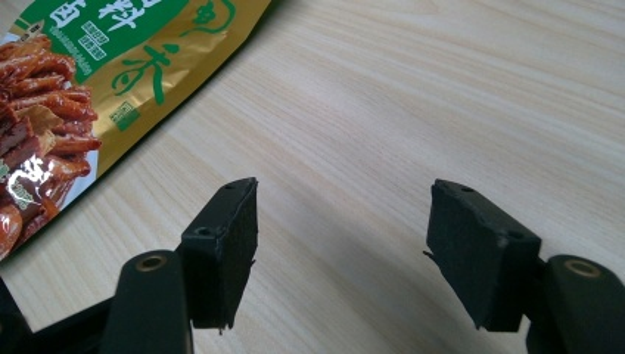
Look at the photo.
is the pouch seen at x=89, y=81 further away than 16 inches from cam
no
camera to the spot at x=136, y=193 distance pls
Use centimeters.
16.0
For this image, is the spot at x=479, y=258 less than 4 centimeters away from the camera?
no
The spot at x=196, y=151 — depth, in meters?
0.161
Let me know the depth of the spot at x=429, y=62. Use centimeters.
14.9
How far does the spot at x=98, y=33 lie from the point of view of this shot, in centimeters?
19.7
